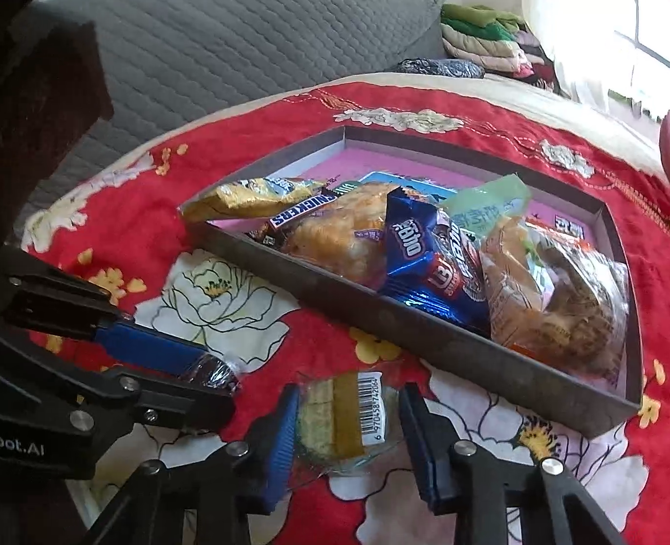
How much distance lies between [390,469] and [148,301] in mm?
174

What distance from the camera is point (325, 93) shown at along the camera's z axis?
0.58m

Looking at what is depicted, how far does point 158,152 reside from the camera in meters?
0.38

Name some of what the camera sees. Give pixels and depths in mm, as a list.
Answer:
- barcode [371,409]: 93 mm

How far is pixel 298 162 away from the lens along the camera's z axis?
0.29 meters

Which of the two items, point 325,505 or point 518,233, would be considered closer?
point 325,505

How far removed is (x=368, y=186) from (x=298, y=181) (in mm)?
58

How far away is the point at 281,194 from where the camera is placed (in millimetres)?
207

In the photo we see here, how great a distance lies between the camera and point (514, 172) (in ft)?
0.81

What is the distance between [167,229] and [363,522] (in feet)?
0.80

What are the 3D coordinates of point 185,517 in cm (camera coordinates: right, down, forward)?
(-6.3, 9.4, 7.8)

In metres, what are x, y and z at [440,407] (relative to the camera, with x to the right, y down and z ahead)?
(0.045, 0.057, 0.113)

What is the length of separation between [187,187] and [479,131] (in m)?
0.40

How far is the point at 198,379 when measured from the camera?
0.12 metres

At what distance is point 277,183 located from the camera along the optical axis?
211 millimetres

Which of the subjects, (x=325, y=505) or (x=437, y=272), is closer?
(x=325, y=505)

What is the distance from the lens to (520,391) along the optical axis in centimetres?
10.2
